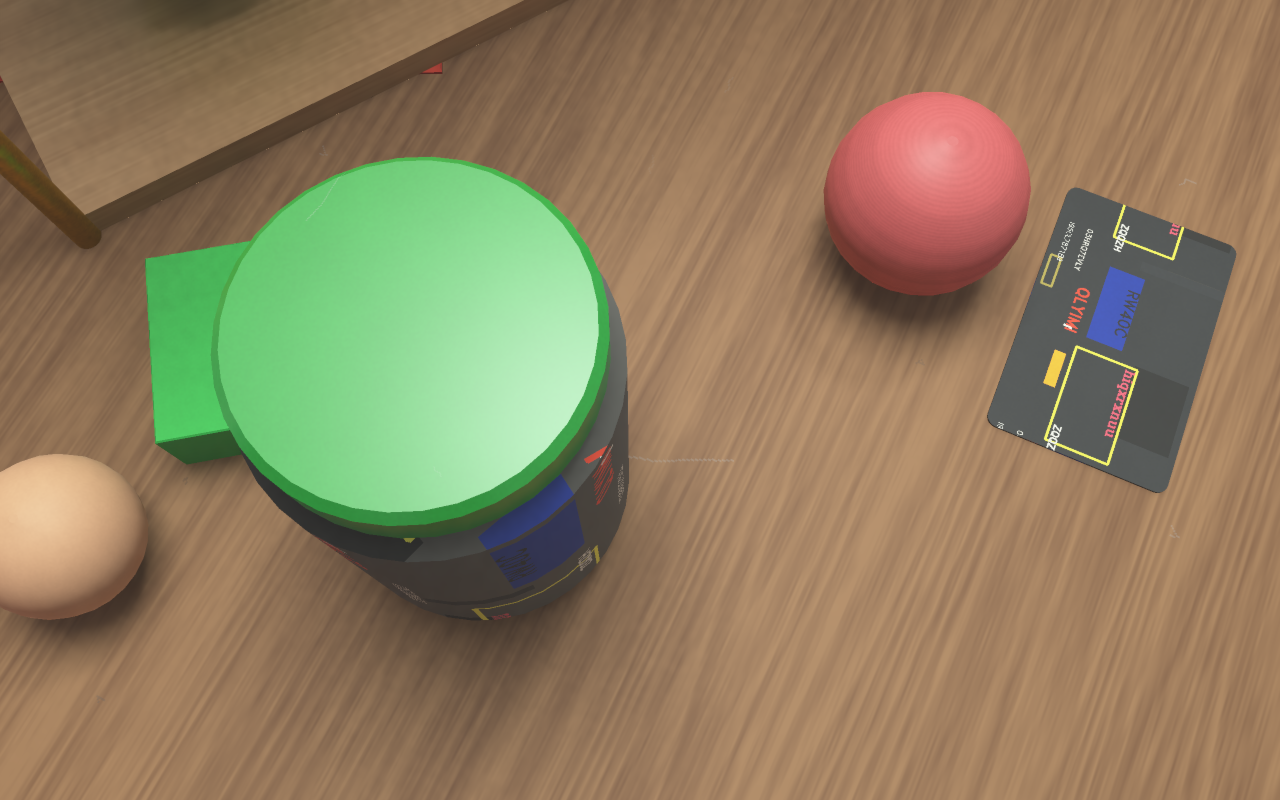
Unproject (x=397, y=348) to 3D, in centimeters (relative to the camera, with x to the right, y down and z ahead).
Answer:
(-4.5, -0.9, 19.8)

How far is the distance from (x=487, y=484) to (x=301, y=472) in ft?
0.108

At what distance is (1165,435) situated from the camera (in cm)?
31.3

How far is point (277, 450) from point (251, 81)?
7.53 inches

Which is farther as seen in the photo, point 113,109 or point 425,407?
point 113,109

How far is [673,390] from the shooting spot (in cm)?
31.8

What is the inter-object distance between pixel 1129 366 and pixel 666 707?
169mm

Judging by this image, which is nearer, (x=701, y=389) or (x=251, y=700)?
(x=251, y=700)

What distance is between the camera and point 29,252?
33.1 cm

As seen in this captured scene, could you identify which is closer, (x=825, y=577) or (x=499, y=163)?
(x=825, y=577)

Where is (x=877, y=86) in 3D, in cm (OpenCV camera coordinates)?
(7.8, -10.2, 35.2)

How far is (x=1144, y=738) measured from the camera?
28.7 centimetres

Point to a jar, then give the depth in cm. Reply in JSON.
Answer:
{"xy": [431, 383], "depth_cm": 19.6}

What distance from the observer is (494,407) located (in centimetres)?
19.4

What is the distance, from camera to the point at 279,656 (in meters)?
0.293

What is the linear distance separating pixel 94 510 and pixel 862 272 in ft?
0.699

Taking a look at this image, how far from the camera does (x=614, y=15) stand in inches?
14.17

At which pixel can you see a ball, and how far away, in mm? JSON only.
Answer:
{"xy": [67, 536], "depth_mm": 264}

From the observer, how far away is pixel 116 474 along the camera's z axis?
0.930 feet
